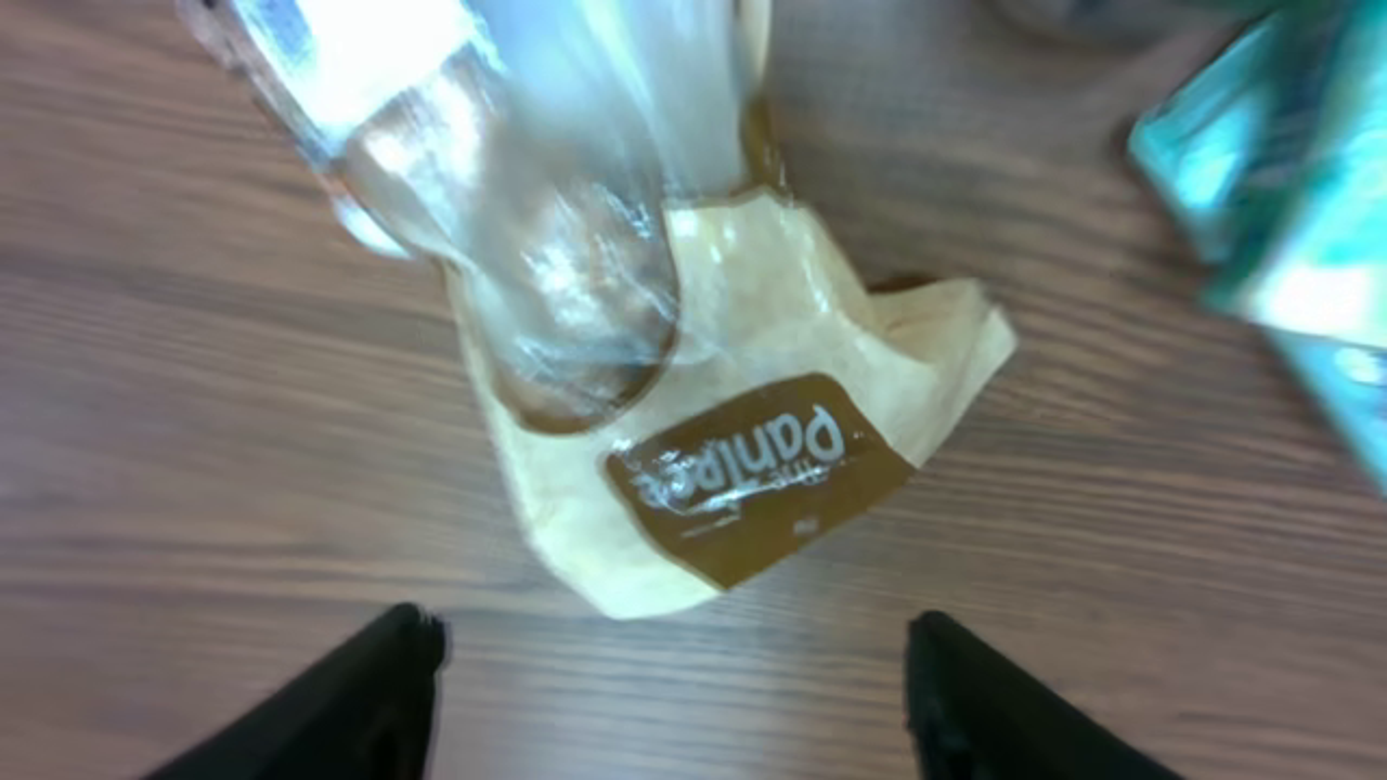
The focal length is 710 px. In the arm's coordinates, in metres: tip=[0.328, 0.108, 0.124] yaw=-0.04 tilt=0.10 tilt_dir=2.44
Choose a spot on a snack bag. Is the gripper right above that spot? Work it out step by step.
Snack bag: pixel (720, 393)
Going straight down, the gripper lands at: (715, 412)
Error right in the image ≈ 0.001 m
Error up in the image ≈ 0.005 m
Image right, in the arm's axes = (cos(yaw), sin(yaw)) = (cos(-0.04), sin(-0.04)) = (0.999, -0.040)
Image up, in the arm's axes = (-sin(yaw), cos(yaw)) = (0.040, 0.999)
Move = error right * image right + error up * image up = 0.001 * (0.999, -0.040) + 0.005 * (0.040, 0.999) = (0.001, 0.005) m
Target = tip + move = (0.328, 0.108) + (0.001, 0.005) = (0.329, 0.113) m
Distance to move = sqrt(0.001^2 + 0.005^2) = 0.005 m
Lined up (within 0.02 m)? 0.005 < 0.02, so yes
